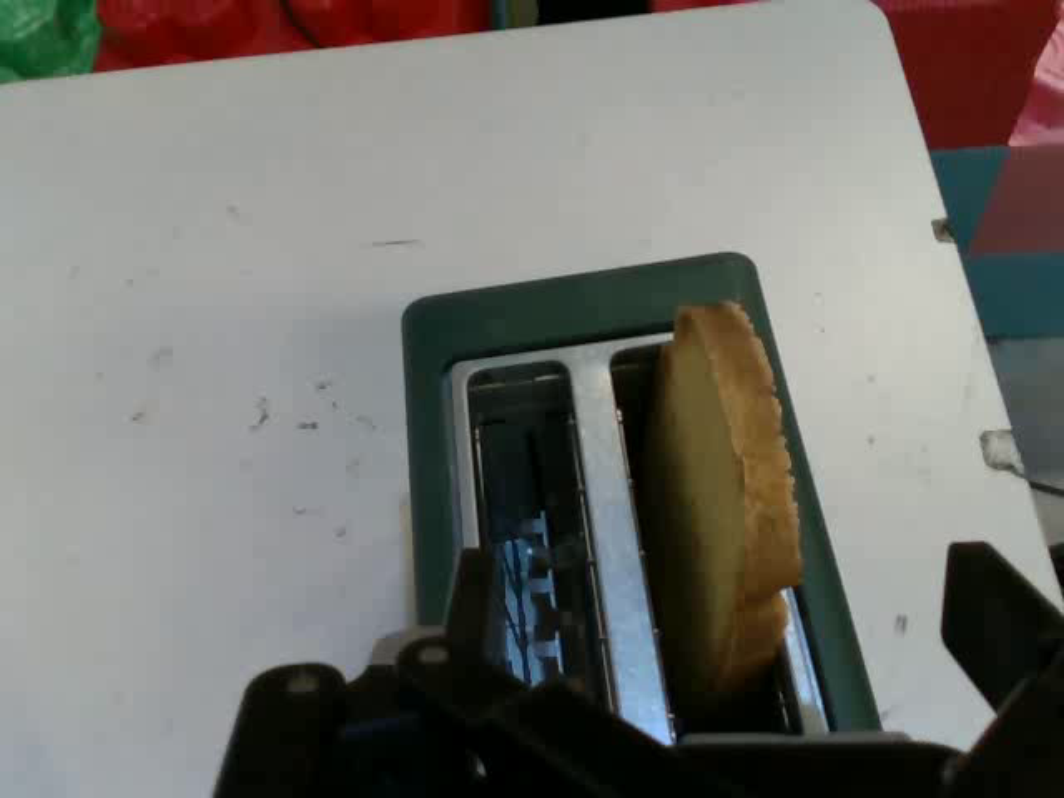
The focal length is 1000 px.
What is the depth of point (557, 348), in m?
0.339
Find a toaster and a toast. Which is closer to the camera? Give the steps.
Toaster: pixel (551, 316), depth: about 34.0 cm
Toast: pixel (724, 481), depth: about 26.6 cm
Compare the depths: 26.6 < 34.0
Closer to the camera: toast
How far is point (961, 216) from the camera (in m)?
0.972
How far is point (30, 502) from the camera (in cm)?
51.0
